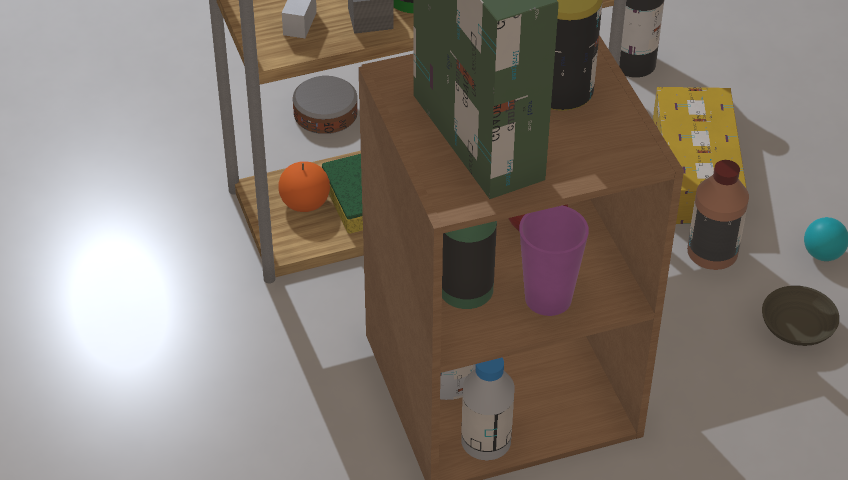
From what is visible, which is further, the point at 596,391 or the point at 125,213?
the point at 125,213

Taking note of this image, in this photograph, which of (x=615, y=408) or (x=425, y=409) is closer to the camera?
(x=425, y=409)

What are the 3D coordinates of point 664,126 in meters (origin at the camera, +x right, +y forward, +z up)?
(0.306, 2.260, 0.144)

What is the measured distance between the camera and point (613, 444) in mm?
1982

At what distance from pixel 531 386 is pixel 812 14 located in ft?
2.649

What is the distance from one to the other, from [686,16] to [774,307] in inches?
22.09

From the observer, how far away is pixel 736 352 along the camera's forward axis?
2.077 metres

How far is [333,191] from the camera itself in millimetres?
2200

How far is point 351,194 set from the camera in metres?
2.185

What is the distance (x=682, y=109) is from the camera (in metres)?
2.283

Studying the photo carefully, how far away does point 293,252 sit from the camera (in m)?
2.160

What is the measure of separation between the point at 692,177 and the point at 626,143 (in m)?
0.496

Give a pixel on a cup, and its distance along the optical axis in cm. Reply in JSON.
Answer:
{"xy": [552, 257], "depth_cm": 175.7}

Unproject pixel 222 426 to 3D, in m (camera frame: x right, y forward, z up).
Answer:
(-0.226, 1.997, -0.209)

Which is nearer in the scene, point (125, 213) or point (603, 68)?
point (603, 68)

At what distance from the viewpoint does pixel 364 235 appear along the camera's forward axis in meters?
1.964

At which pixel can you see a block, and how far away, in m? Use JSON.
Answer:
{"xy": [298, 17], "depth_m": 1.942}

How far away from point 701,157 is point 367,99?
0.593 meters

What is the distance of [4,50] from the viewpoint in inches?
96.44
